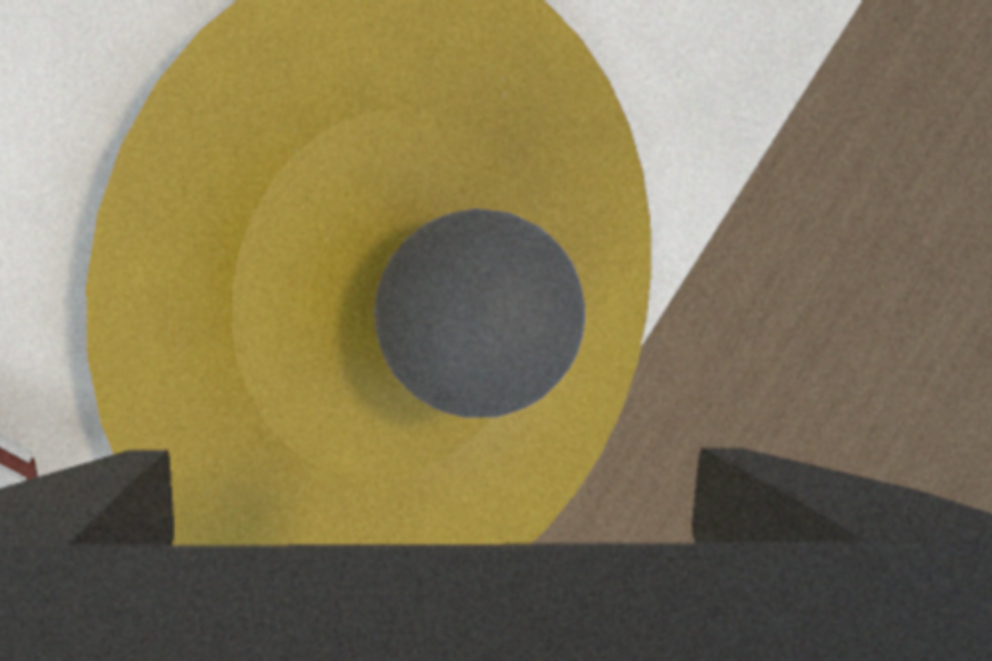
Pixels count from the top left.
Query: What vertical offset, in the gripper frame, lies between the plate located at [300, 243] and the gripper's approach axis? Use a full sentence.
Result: For the arm to point straight at the plate, its up/down shift in the gripper's own frame is 0.6 inches up.
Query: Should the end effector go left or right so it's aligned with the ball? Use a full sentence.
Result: With respect to the fingers, the ball is located on the right.
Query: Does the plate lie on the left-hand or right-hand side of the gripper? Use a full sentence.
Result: Relative to the gripper, the plate is on the left.
